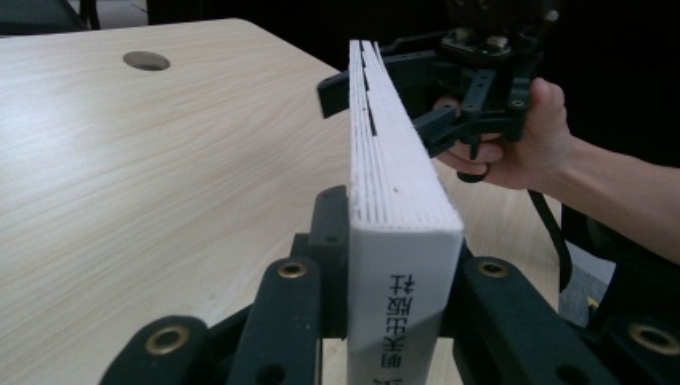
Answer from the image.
Operator: depth from camera for the surface at (x=639, y=220)
Reply in plain English.
Robot: Somewhere near 30.1 centimetres.
Operator: farther from camera: the surface at (x=265, y=64) or the surface at (x=284, y=108)? Reply in plain English.
Robot: I think the surface at (x=265, y=64).
Operator: What's the range from the camera to the surface at (x=302, y=148)? Reply in plain English.
Robot: 38.0 centimetres.
Operator: Work out how far the surface at (x=361, y=328) is from the camera's viewpoint. Reply in plain English.
Robot: Roughly 7.0 centimetres from the viewpoint.
